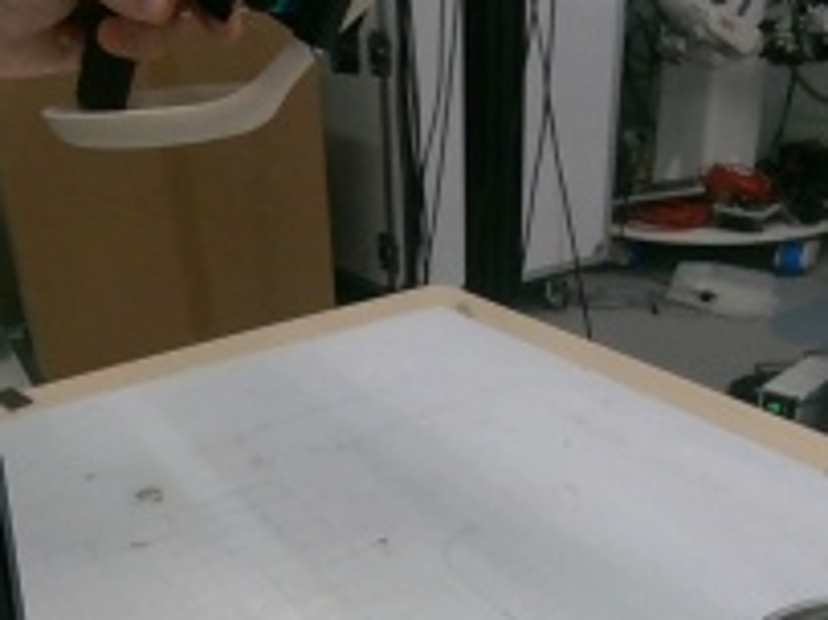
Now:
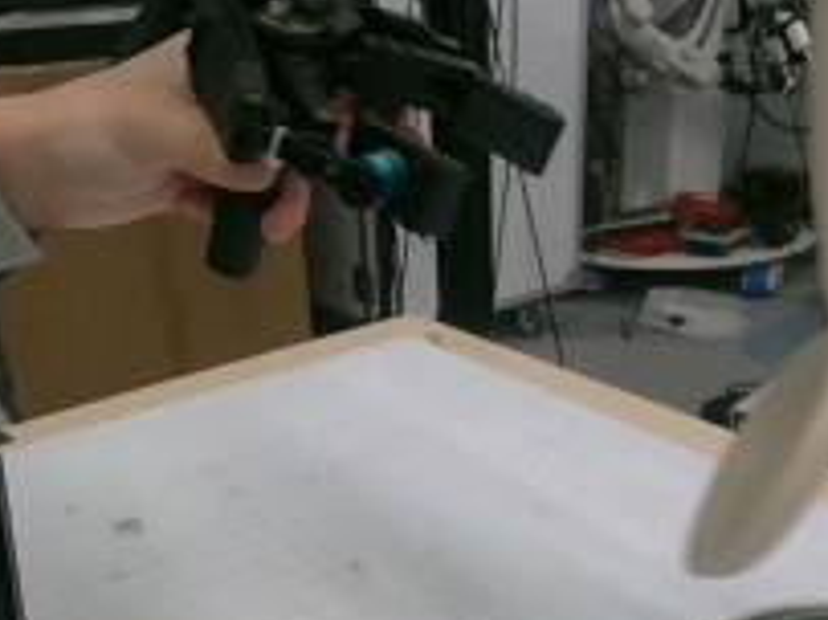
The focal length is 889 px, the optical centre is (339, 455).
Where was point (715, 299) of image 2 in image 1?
[747, 275]
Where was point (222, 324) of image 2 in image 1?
[244, 289]
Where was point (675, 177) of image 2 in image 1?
[710, 149]
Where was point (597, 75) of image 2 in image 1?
[634, 42]
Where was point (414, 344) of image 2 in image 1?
[442, 314]
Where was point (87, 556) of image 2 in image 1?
[107, 525]
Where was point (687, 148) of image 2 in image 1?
[724, 120]
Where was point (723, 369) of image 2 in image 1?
[753, 347]
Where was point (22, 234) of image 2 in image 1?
moved
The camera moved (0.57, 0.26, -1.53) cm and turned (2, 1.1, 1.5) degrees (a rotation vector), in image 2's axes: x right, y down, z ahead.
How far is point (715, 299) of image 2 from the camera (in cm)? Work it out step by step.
In image 1: (747, 275)
Lens distortion: small
Without the rotation = (747, 275) rotated by (-2, -1.1, -1.5) degrees = (720, 298)
Parallax in x = 720 - 715 = 5 px, too small to triangulate
Depth by eye: about 293.2 cm
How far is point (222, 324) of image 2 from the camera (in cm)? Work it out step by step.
In image 1: (244, 289)
Lens distortion: small
Without the rotation = (244, 289) rotated by (-2, -1.1, -1.5) degrees = (223, 323)
Parallax in x = 223 - 222 = 1 px, too small to triangulate
Depth by eye: about 217.3 cm
